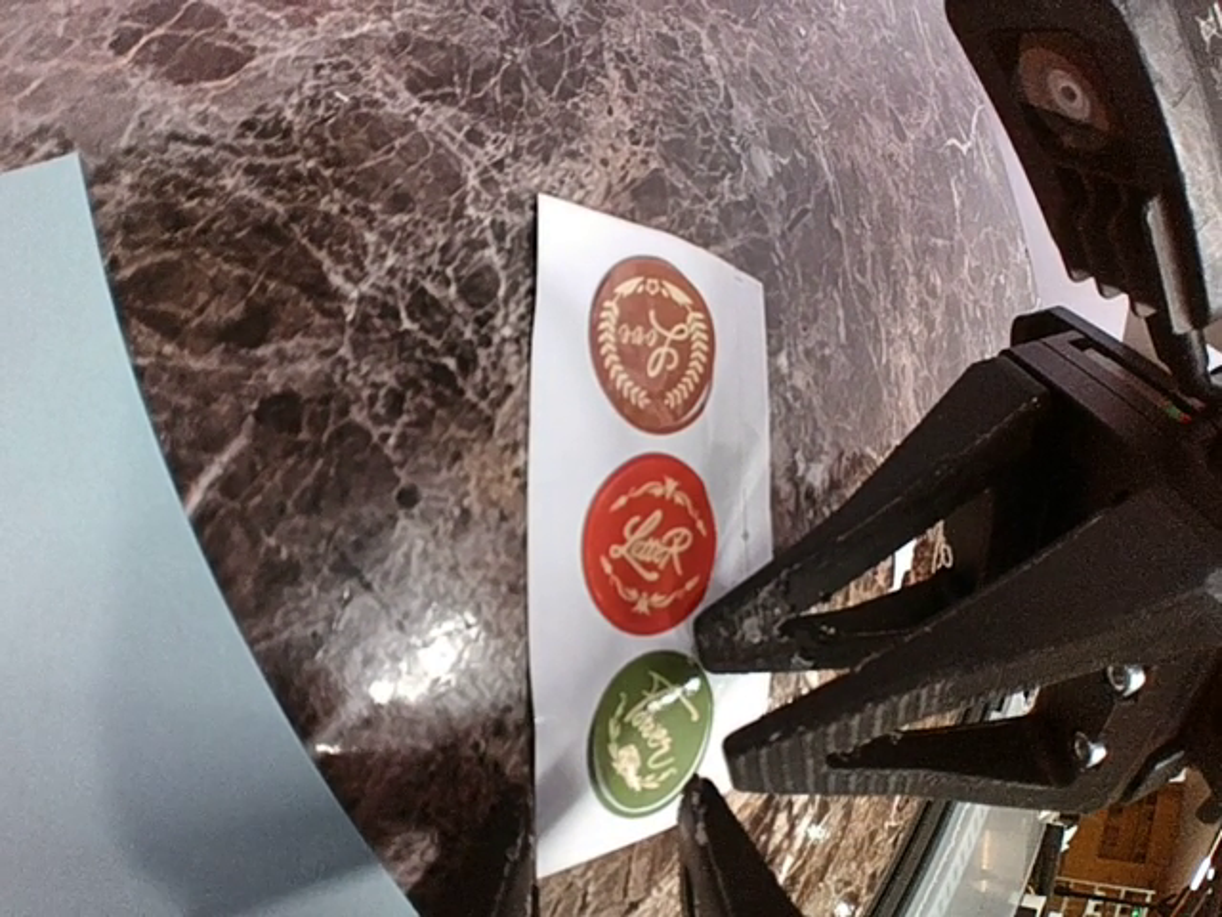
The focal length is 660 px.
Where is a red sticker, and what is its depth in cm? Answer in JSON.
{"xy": [652, 530], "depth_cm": 11.7}
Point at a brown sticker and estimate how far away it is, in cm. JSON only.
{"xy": [652, 323], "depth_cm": 11.9}
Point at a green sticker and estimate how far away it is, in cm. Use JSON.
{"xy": [652, 726], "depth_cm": 11.5}
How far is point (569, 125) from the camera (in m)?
0.108
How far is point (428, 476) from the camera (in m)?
0.088
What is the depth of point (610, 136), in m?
0.115
